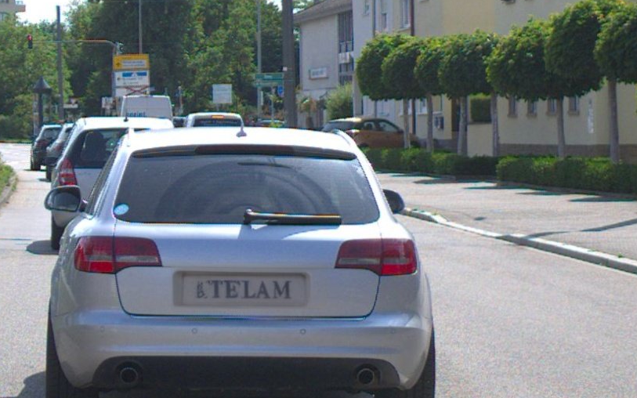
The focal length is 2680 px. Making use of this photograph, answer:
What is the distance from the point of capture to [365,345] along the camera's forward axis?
11.7 m

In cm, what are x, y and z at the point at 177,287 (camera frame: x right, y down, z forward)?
(-62, 38, 1168)

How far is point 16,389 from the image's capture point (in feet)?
48.7

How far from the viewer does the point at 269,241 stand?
38.5ft

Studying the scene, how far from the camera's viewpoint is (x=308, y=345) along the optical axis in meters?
11.6

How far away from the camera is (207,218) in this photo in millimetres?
12563

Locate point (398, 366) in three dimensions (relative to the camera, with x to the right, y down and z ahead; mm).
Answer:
(346, 722, 11709)

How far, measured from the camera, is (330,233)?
11.9 metres

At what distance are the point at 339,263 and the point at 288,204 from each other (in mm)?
349

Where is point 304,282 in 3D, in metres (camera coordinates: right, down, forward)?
(-0.06, 0.36, 11.75)

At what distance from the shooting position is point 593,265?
1097 inches

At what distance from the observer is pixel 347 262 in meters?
11.7

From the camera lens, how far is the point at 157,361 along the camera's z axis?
38.2ft
